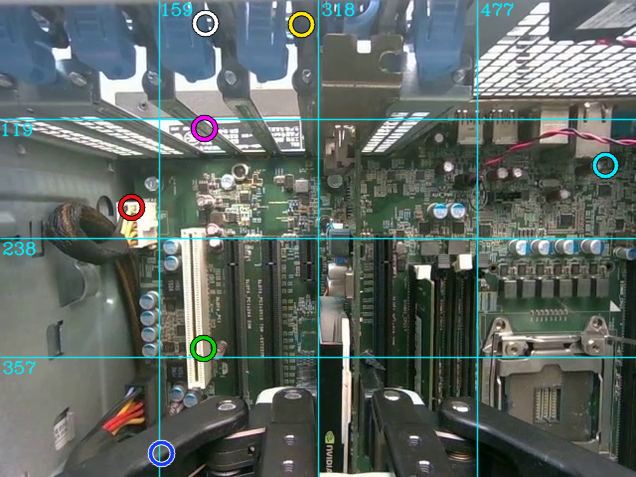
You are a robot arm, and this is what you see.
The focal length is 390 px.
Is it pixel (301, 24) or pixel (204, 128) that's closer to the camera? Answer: Pixel (301, 24) is in front.
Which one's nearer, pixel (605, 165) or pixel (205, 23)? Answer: Pixel (205, 23) is nearer.
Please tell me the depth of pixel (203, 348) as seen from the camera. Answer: 0.210 m.
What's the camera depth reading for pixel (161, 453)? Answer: The camera is 0.081 m from pixel (161, 453).
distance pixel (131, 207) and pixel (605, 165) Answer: Roughly 0.255 m.
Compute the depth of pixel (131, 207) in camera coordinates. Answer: Somewhere near 0.194 m.
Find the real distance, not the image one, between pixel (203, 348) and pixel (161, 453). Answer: ~0.133 m
